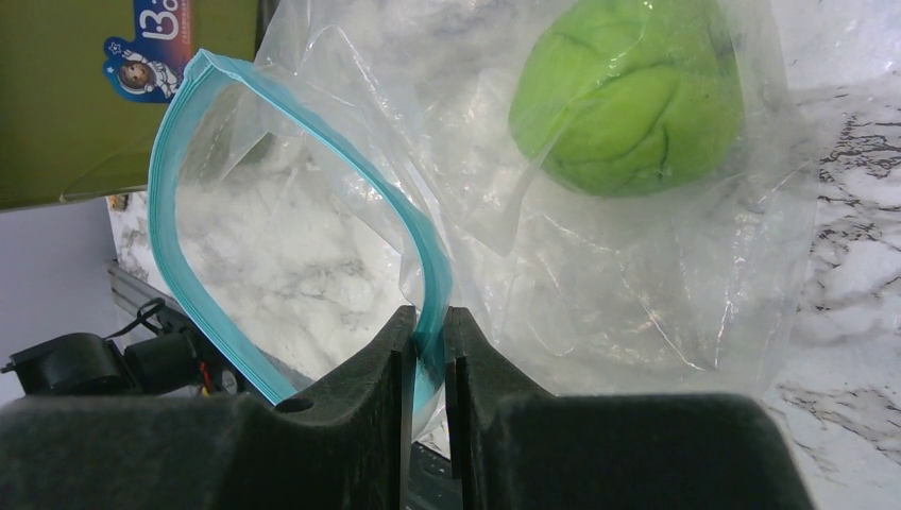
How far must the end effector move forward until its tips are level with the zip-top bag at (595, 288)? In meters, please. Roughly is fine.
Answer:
Approximately 0.04 m
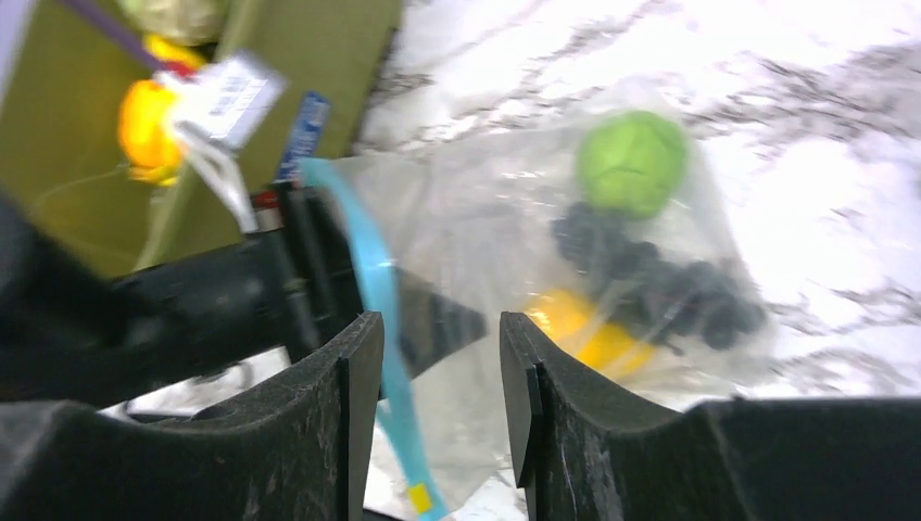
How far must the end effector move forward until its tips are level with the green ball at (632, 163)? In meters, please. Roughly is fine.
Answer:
Approximately 0.14 m
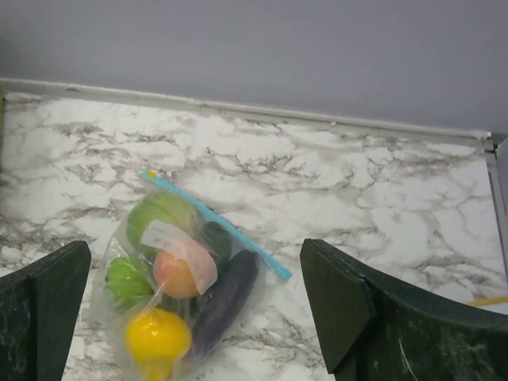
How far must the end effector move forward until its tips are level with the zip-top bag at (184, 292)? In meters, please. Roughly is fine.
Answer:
Approximately 0.11 m
